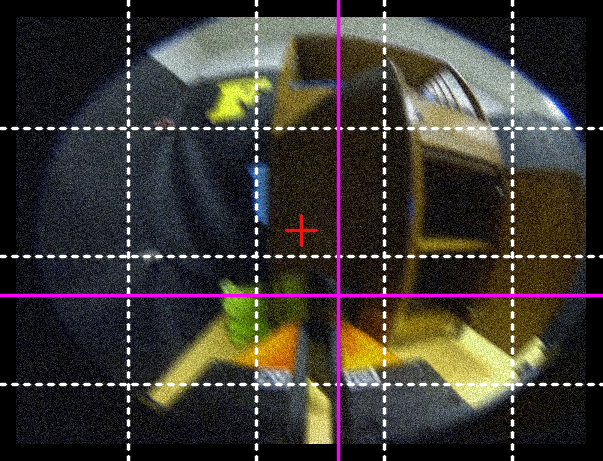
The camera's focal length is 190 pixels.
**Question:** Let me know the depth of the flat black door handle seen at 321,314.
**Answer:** roughly 107 millimetres

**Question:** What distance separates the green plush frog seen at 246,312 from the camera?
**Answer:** roughly 482 millimetres

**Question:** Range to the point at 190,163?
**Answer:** roughly 726 millimetres

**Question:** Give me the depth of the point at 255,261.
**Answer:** roughly 846 millimetres

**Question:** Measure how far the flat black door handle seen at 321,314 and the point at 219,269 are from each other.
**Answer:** roughly 866 millimetres

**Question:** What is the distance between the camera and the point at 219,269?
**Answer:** roughly 853 millimetres

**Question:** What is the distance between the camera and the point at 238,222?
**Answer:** roughly 806 millimetres

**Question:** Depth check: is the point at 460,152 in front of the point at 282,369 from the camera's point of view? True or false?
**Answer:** false

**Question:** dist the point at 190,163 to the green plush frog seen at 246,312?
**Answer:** roughly 753 millimetres

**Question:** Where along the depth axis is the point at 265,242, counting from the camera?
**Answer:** roughly 827 millimetres

